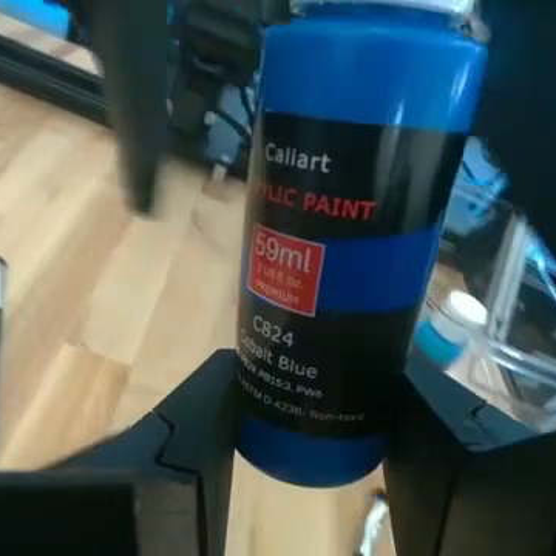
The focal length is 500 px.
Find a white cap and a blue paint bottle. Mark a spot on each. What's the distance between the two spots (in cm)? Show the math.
White cap: pixel (459, 318), depth ≈ 30.4 cm
Blue paint bottle: pixel (372, 64), depth ≈ 6.5 cm
Offset across the image ≈ 12.5 cm
Depth offset = 30.4 - 6.5 = 23.9 cm
Straight-line distance = sqrt(offset across the image^2 + depth offset^2) = sqrt(12.5^2 + 23.9^2) = 27.0 cm
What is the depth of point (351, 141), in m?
0.068
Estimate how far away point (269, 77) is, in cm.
7.3
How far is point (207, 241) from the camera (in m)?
0.445
